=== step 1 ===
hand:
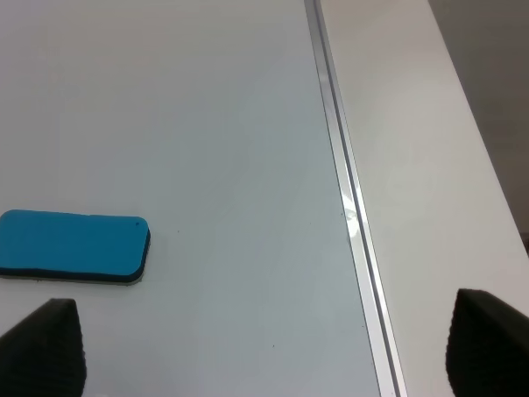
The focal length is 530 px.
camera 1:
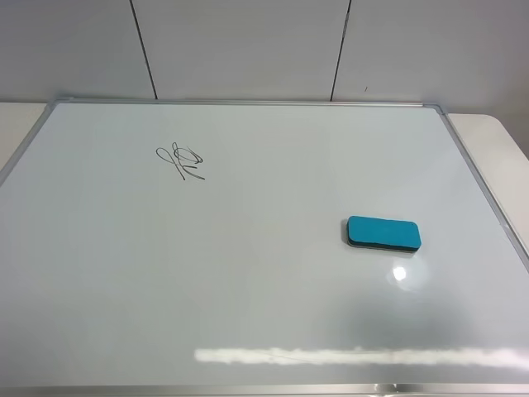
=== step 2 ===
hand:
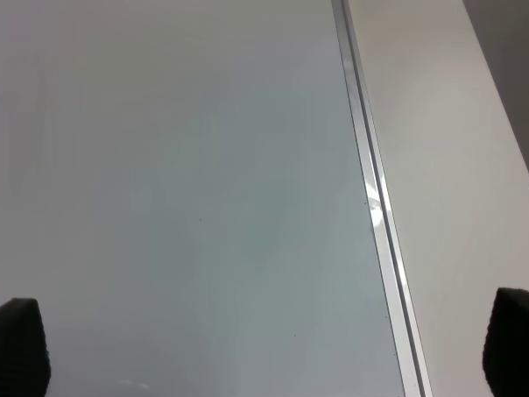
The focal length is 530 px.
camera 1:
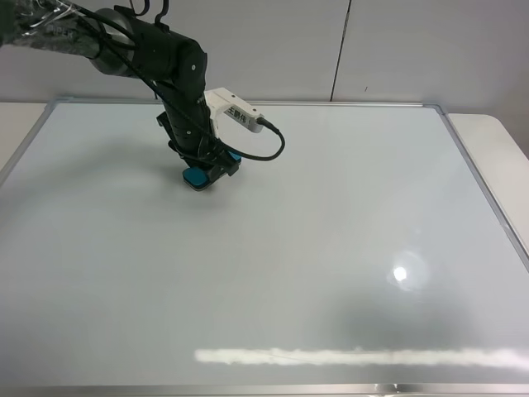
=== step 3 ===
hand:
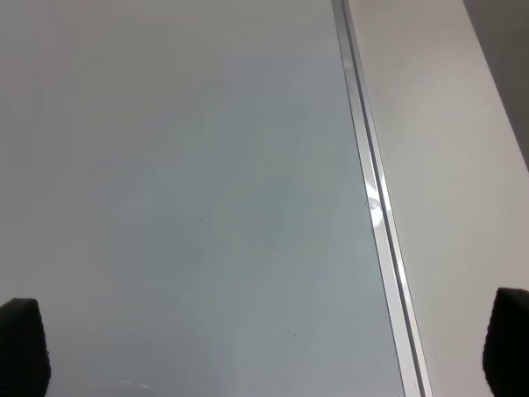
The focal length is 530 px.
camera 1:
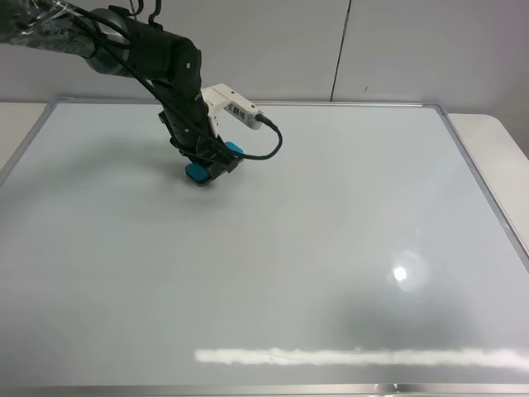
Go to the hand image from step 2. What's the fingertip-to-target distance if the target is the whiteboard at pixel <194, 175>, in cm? I'd put it at 31.8 centimetres.
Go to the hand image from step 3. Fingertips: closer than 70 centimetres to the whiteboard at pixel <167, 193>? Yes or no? yes
